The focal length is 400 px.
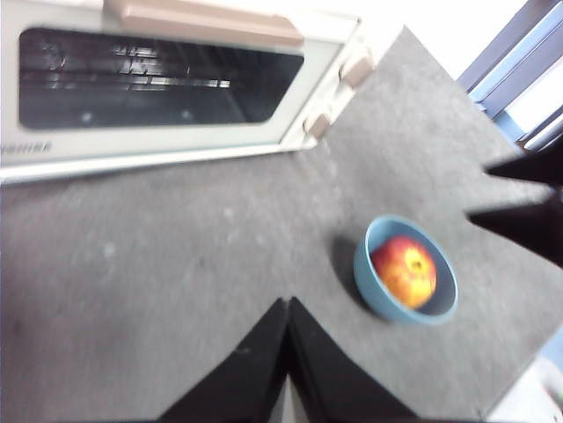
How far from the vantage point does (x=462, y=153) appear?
786mm

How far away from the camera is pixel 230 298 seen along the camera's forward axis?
36.7 centimetres

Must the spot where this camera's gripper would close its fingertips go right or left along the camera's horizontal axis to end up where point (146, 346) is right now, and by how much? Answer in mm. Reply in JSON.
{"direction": "left", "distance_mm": 110}

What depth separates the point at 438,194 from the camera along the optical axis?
656 mm

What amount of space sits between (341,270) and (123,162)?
0.256m

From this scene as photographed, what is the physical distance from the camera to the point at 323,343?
90mm

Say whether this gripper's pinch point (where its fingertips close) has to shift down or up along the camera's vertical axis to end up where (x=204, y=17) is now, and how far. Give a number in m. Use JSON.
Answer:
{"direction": "up", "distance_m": 0.149}

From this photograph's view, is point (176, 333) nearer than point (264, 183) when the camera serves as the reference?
Yes

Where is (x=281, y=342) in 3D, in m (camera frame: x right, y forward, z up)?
(-0.002, 0.099, -0.032)

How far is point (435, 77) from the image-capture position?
3.155ft

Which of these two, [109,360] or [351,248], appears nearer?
[109,360]

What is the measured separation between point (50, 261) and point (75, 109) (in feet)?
0.388

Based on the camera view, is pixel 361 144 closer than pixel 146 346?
No

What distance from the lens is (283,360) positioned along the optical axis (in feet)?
0.345

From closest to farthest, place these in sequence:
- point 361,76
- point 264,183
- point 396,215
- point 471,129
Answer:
1. point 361,76
2. point 264,183
3. point 396,215
4. point 471,129

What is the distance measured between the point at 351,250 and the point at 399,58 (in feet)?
2.037

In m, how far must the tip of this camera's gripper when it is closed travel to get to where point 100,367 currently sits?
0.227

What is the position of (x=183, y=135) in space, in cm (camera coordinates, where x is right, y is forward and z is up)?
(-9.8, 37.4, 7.2)

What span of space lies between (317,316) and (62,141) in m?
0.274

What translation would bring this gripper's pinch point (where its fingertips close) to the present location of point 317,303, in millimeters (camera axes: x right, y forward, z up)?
(29, 289, -65)

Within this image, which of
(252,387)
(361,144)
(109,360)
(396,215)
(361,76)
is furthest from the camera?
(361,144)

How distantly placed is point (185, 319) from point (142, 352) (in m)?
0.043

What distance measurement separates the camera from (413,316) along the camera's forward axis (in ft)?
1.269

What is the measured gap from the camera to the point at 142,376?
296 mm

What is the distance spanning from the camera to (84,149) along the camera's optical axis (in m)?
0.325

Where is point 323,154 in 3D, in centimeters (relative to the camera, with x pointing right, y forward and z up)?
(5.0, 56.7, 8.2)

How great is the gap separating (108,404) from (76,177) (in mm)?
196
